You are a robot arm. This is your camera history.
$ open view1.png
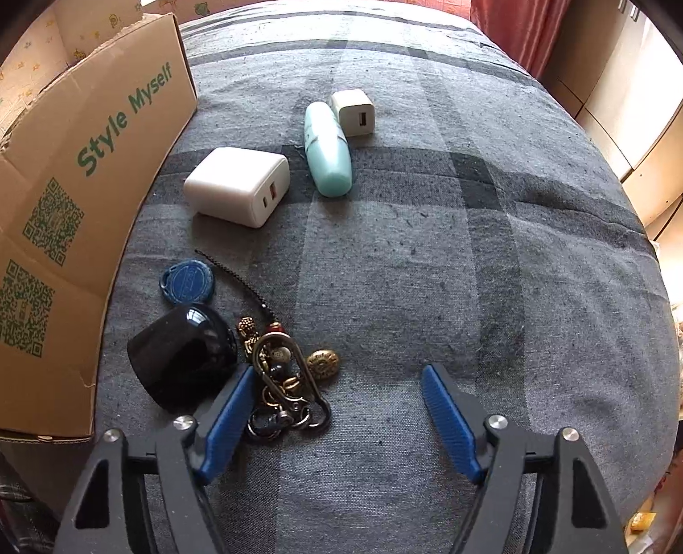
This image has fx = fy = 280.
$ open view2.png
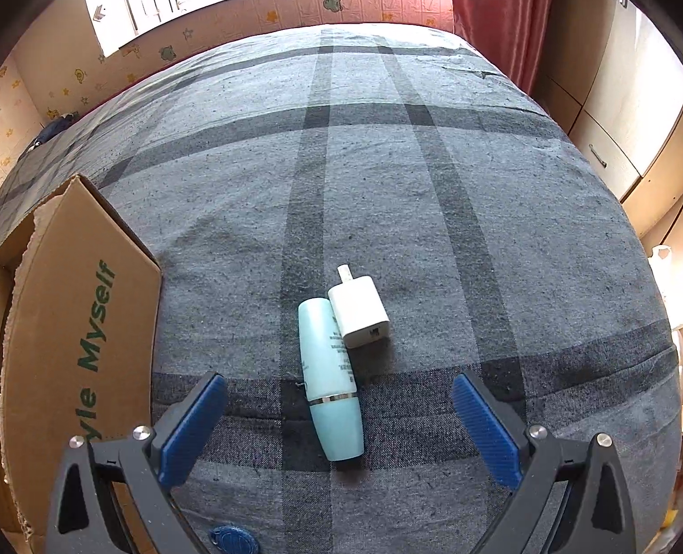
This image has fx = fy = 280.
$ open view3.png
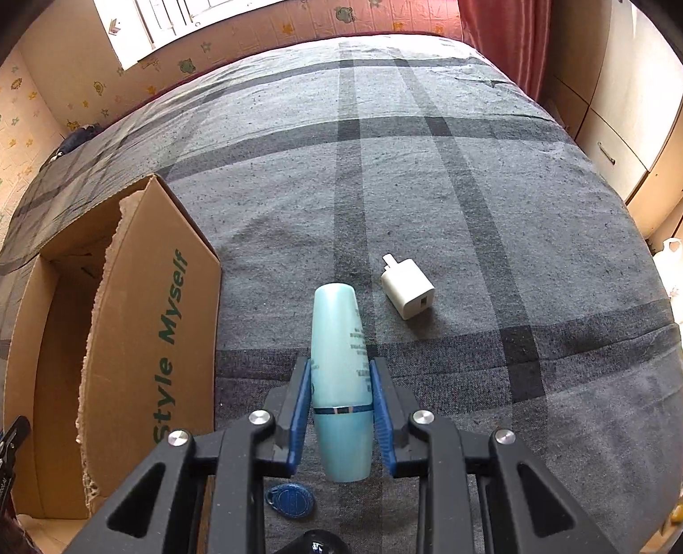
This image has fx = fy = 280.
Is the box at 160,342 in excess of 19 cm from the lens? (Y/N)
N
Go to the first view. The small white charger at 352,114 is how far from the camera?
16.7 cm
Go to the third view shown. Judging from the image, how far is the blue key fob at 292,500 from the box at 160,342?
12.9 cm
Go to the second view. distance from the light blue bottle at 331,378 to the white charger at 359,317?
3.4 cm
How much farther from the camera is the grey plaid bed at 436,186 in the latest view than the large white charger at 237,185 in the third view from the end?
11.9 cm
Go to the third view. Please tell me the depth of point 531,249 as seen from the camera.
19.6 cm
